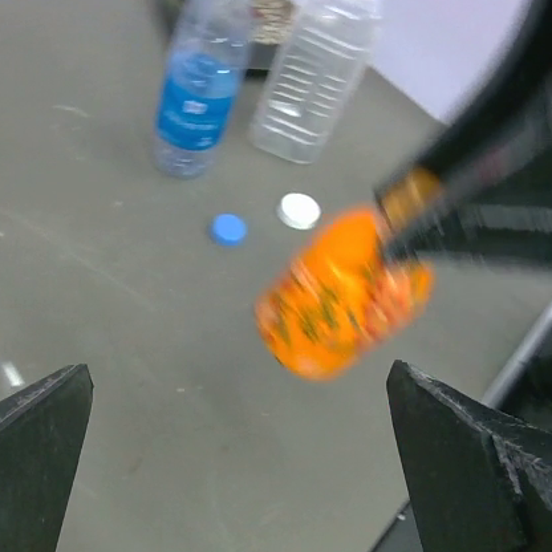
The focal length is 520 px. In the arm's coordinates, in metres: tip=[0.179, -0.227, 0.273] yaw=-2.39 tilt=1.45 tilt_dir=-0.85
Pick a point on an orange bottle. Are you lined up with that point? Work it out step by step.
Orange bottle: at (344, 295)
Spot straight below the gripper: (142, 533)
Gap right in the image ≈ 0.066 m
Gap up in the image ≈ 0.077 m
Image right, in the arm's axes = (cos(yaw), sin(yaw)) = (cos(-2.39), sin(-2.39)) = (-0.731, -0.683)
Image up, in the arm's axes = (-sin(yaw), cos(yaw)) = (0.683, -0.731)
Move = gap right * image right + gap up * image up = 0.066 * (-0.731, -0.683) + 0.077 * (0.683, -0.731) = (0.004, -0.101) m
New position = tip + move = (0.179, -0.227) + (0.004, -0.101) = (0.183, -0.328) m
Distance to move = sqrt(0.004^2 + (-0.101)^2) = 0.101 m
Lined up (within 0.02 m)? 0.101 >= 0.02, so no
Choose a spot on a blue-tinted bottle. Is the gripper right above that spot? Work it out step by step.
Blue-tinted bottle: at (197, 85)
Spot straight below the gripper: (142, 533)
Gap right in the image ≈ -0.002 m
Gap up in the image ≈ 0.337 m
Image right, in the arm's axes = (cos(yaw), sin(yaw)) = (cos(-2.39), sin(-2.39)) = (-0.731, -0.683)
Image up, in the arm's axes = (-sin(yaw), cos(yaw)) = (0.683, -0.731)
Move = gap right * image right + gap up * image up = -0.002 * (-0.731, -0.683) + 0.337 * (0.683, -0.731) = (0.232, -0.245) m
New position = tip + move = (0.179, -0.227) + (0.232, -0.245) = (0.411, -0.472) m
Distance to move = sqrt(0.232^2 + (-0.245)^2) = 0.337 m
Lined up (within 0.02 m)? 0.337 >= 0.02, so no
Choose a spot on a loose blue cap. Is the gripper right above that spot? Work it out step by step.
Loose blue cap: at (228, 230)
Spot straight below the gripper: (142, 533)
Gap right in the image ≈ 0.054 m
Gap up in the image ≈ 0.278 m
Image right, in the arm's axes = (cos(yaw), sin(yaw)) = (cos(-2.39), sin(-2.39)) = (-0.731, -0.683)
Image up, in the arm's axes = (-sin(yaw), cos(yaw)) = (0.683, -0.731)
Move = gap right * image right + gap up * image up = 0.054 * (-0.731, -0.683) + 0.278 * (0.683, -0.731) = (0.150, -0.240) m
New position = tip + move = (0.179, -0.227) + (0.150, -0.240) = (0.329, -0.467) m
Distance to move = sqrt(0.150^2 + (-0.240)^2) = 0.283 m
Lined up (within 0.02 m)? 0.283 >= 0.02, so no
